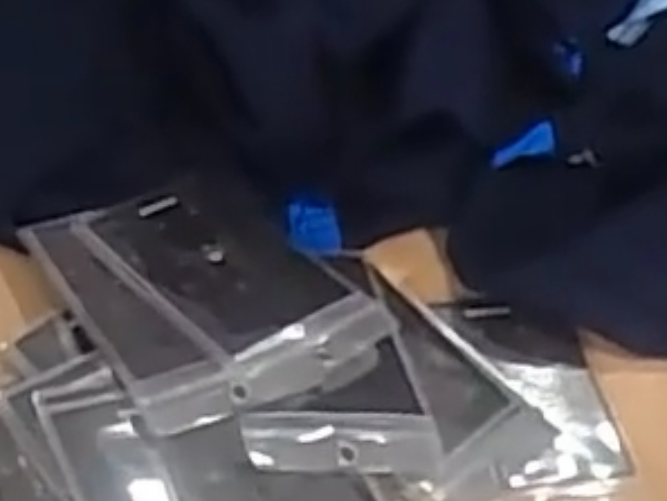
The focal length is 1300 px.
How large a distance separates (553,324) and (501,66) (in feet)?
0.404

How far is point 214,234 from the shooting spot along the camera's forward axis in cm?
60.4

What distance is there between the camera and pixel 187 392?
53.5cm

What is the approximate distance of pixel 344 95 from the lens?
1.958 ft

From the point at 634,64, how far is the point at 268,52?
0.572 ft

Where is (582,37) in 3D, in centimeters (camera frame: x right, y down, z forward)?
(10.8, -9.5, 63.9)

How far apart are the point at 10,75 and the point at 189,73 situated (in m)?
0.087

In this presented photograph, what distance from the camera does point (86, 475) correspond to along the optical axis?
1.651 feet

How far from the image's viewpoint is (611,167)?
65.1cm

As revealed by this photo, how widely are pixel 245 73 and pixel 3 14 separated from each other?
12.0 cm

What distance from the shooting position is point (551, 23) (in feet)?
2.073

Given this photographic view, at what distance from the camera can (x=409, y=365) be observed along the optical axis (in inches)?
23.42

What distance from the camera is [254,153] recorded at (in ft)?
2.017

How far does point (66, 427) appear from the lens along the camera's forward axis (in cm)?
51.0

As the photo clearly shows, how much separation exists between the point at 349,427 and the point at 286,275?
0.080 meters

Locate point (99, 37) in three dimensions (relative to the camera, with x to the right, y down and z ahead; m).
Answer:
(-0.110, -0.101, 0.617)

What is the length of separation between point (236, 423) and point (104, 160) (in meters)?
0.154

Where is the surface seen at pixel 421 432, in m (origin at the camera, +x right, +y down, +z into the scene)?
(0.036, 0.078, 0.568)
